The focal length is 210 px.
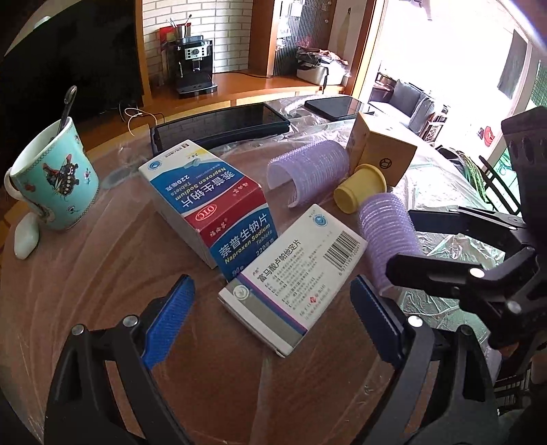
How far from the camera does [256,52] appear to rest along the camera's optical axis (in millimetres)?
1189

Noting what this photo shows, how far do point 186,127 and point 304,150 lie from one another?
13.6 centimetres

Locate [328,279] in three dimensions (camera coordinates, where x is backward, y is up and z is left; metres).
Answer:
(-0.117, -0.033, -0.033)

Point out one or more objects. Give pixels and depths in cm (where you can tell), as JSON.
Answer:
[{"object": "brown carton", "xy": [383, 154], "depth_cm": 17.0}, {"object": "white medicine box", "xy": [294, 281], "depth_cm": 11.4}, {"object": "teal mug", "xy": [51, 178]}, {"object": "plastic-covered table", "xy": [103, 274], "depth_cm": 11.3}, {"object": "small white case", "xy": [26, 240]}, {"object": "yellow cup", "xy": [359, 188], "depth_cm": 15.4}]

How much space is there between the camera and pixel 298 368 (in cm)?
9.9

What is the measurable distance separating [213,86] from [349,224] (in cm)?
118.9

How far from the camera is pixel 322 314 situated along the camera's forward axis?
0.119 meters

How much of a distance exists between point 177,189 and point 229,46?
1707 mm

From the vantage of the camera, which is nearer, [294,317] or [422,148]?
[294,317]

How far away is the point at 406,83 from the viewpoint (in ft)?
5.604

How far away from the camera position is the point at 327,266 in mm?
122

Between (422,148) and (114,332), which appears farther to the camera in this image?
(422,148)

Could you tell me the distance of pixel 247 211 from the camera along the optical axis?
0.112 m

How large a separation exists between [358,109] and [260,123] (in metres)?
0.217

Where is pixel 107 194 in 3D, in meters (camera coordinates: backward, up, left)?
(-0.155, 0.028, 0.156)

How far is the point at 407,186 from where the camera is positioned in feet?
0.678

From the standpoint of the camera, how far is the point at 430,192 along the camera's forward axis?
0.689 ft

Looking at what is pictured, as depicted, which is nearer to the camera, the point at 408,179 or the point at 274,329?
the point at 274,329
